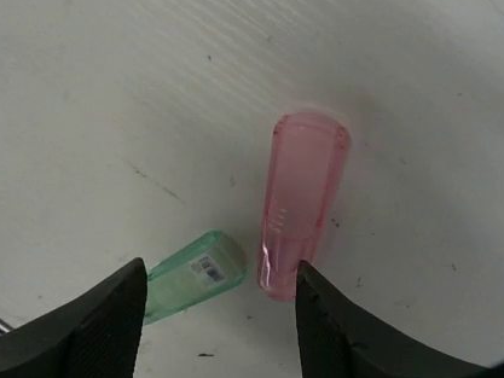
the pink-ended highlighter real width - 24mm.
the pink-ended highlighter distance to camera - 171mm.
